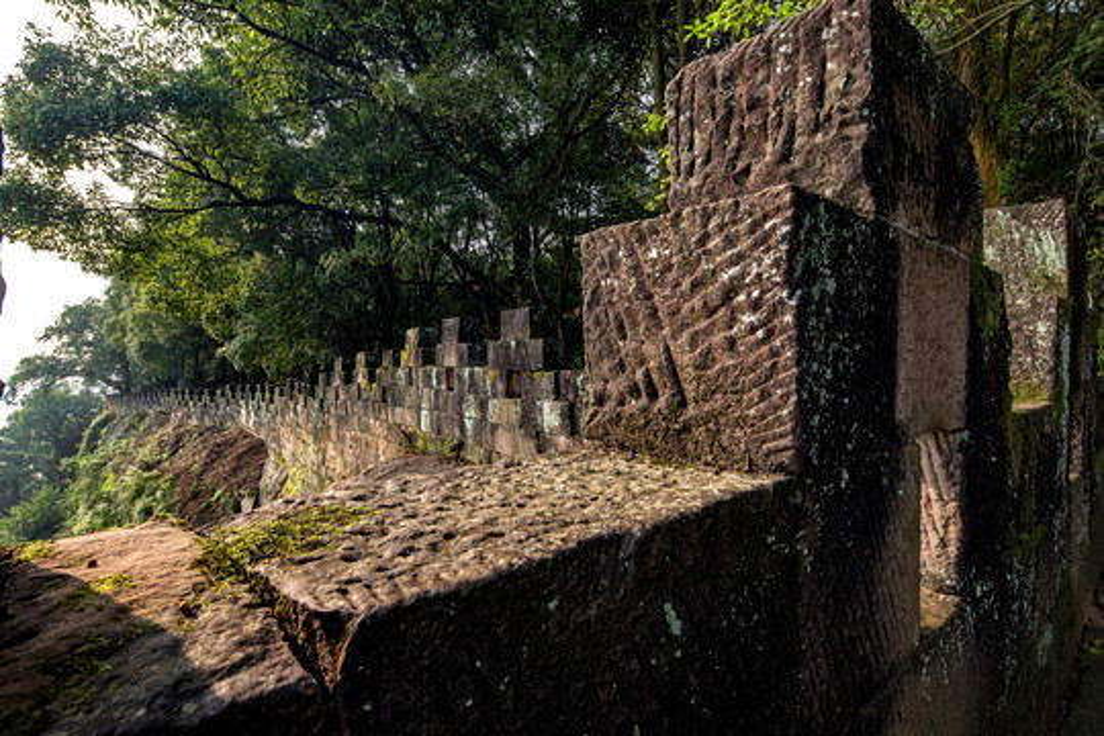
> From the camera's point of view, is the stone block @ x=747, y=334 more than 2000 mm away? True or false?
false
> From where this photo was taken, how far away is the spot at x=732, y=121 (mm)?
1076
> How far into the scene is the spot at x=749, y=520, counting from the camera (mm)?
809
